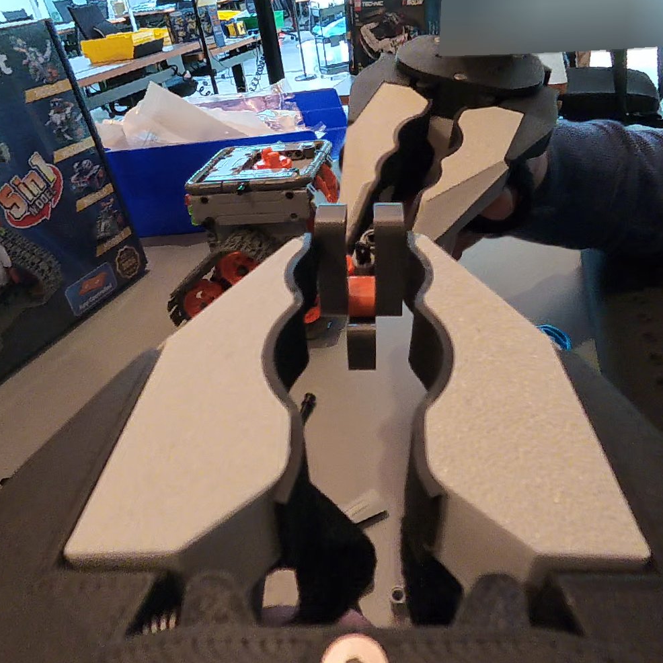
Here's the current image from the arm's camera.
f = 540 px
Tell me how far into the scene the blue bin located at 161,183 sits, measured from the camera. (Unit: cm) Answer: 57.3 cm
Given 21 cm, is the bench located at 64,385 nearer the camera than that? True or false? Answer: False
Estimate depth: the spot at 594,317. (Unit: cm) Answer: 36.7 cm
